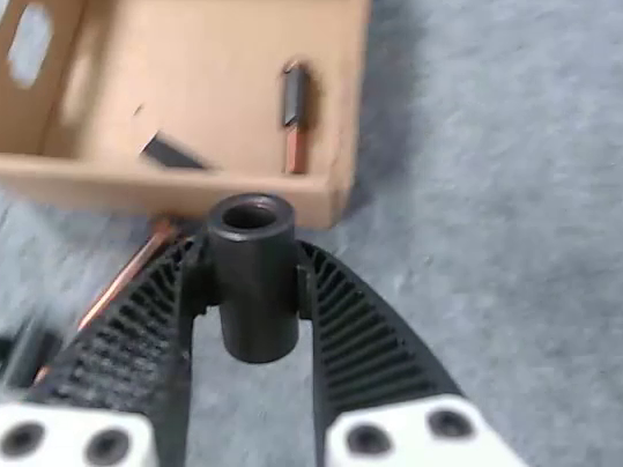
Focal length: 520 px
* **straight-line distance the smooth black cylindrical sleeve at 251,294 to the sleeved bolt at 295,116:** 0.180 m
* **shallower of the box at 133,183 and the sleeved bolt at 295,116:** the box
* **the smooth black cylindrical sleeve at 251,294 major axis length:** 0.043 m
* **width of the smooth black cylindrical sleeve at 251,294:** 0.019 m
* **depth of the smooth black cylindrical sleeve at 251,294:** 0.122 m
